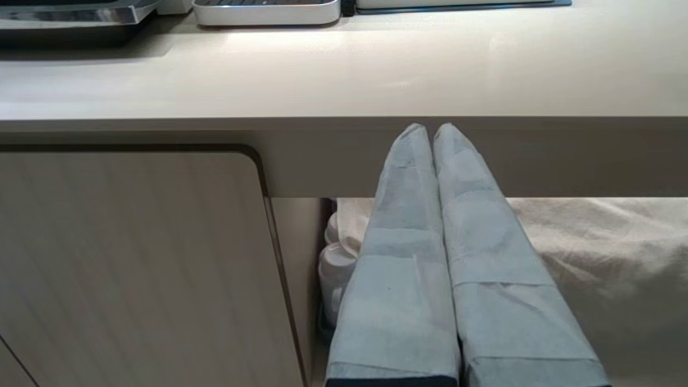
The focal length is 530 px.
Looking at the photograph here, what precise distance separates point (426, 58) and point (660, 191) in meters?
0.28

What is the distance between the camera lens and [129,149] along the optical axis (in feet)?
1.77

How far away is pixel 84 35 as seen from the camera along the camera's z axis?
65.6 centimetres

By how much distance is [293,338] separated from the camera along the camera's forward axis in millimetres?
717

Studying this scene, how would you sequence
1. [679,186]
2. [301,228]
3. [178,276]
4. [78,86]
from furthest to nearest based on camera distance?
[301,228] → [178,276] → [78,86] → [679,186]

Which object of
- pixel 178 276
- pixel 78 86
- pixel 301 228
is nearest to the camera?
pixel 78 86

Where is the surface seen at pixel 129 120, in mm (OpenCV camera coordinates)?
(-204, -70, 522)

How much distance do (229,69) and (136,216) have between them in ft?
0.62

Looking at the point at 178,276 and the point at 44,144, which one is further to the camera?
the point at 178,276

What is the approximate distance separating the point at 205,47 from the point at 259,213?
0.22 metres

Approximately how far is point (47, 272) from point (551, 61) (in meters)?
0.64

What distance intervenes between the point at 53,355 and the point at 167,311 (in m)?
0.22

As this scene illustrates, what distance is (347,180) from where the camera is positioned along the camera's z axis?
21.64 inches

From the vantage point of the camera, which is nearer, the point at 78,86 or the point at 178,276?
the point at 78,86

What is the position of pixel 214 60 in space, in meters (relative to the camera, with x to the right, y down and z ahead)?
(-0.147, -0.152, 0.616)

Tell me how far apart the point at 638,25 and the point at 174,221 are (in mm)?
603

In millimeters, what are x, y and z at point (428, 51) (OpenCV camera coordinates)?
(97, -162, 602)

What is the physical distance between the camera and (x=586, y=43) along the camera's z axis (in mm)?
599

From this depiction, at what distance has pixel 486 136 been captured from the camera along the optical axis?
49.6 centimetres

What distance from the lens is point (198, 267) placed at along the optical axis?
2.095 feet

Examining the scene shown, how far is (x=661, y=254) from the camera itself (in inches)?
29.49

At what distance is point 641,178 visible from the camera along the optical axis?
512 millimetres

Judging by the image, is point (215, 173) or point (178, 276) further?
point (178, 276)
